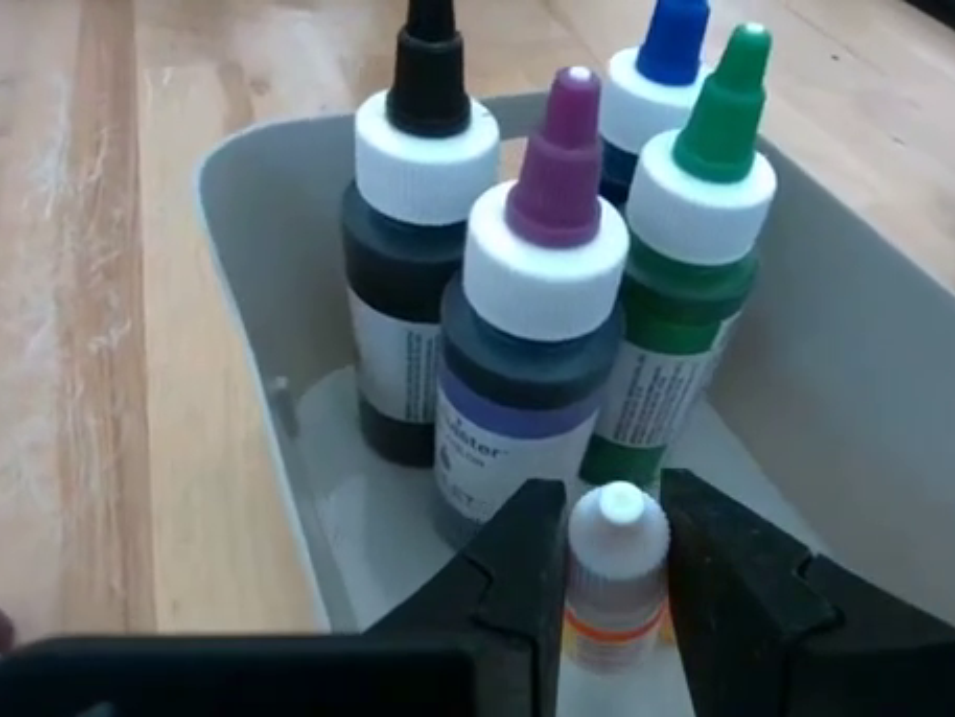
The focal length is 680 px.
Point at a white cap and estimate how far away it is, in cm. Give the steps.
Position in the image: (425, 176)
Opposite edges: (356, 158), (498, 158)
Size in the image = 498 - 356 = 142 px
True size ≈ 2.8 cm
Distance from the camera = focal length × true size / size in the image = 680 × 2.8 / 142 = 13.4 cm
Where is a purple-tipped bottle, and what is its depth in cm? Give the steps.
Position in the image: (531, 320)
Opposite edges: (444, 300), (617, 313)
Size in the image = √((617 - 444)² + (313 - 300)²) = 173 px
True size ≈ 3.2 cm
Distance from the camera = focal length × true size / size in the image = 680 × 3.2 / 173 = 12.6 cm
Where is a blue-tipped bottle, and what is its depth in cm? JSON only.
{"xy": [657, 72], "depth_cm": 15.1}
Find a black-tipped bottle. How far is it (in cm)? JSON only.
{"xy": [425, 132], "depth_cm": 13.0}
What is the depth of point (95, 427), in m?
0.19
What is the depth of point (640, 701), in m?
0.16
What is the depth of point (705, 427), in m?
0.22
